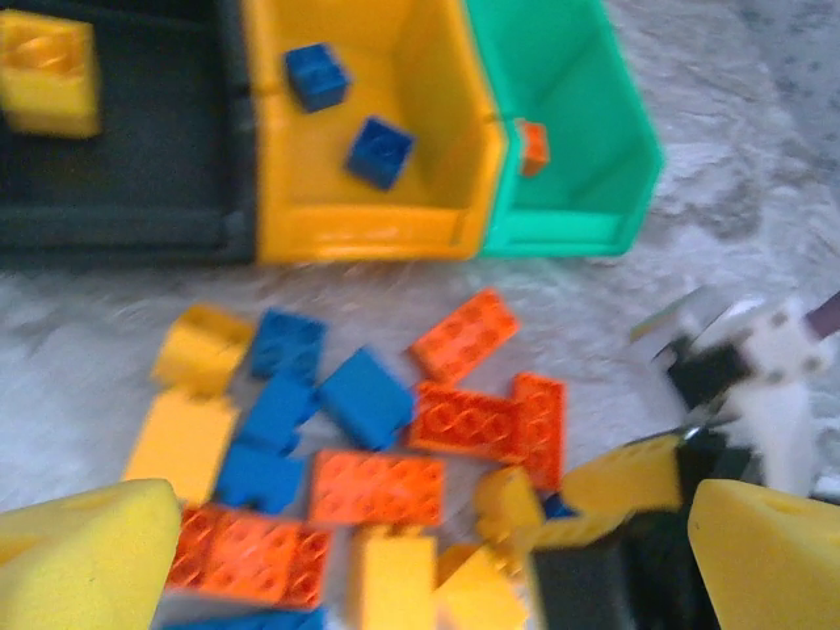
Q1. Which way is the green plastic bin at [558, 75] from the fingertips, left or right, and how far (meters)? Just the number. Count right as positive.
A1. +0.093

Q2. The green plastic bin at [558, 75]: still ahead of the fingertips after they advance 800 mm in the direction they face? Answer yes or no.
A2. no

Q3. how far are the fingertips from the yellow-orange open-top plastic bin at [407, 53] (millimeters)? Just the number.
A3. 319

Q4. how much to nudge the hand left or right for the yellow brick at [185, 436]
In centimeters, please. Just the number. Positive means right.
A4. -9.9

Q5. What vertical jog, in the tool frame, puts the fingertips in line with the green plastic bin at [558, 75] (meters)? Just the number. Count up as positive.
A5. +0.069

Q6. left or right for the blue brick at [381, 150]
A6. left

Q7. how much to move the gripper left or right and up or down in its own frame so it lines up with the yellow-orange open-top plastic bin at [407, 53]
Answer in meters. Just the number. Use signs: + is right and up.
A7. (-0.017, +0.082)

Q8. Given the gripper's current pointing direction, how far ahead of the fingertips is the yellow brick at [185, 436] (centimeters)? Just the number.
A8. 9.5

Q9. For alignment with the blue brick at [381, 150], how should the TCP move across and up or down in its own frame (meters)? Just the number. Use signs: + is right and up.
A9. (-0.031, +0.028)

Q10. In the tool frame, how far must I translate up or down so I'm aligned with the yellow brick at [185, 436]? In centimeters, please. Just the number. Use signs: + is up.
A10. -6.1

